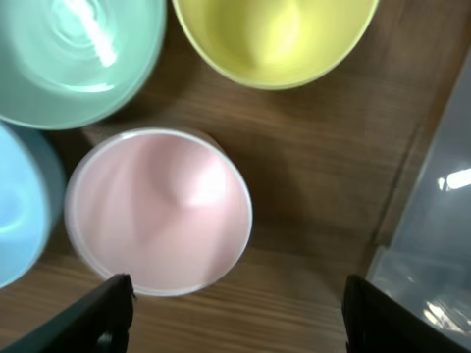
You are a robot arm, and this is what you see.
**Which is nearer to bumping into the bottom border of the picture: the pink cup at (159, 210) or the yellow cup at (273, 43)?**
The pink cup.

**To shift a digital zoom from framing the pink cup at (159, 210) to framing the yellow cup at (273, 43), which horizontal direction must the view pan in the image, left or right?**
Right.

